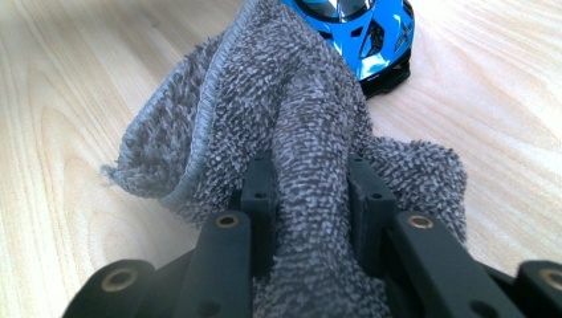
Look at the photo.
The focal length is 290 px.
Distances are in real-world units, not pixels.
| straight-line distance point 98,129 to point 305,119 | 12.5 cm. |
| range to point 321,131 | 8.0 cm. |
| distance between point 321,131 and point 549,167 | 10.3 cm. |
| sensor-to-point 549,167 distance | 11.5 cm. |
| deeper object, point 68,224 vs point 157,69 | Point 157,69. |
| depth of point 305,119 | 8.2 cm. |
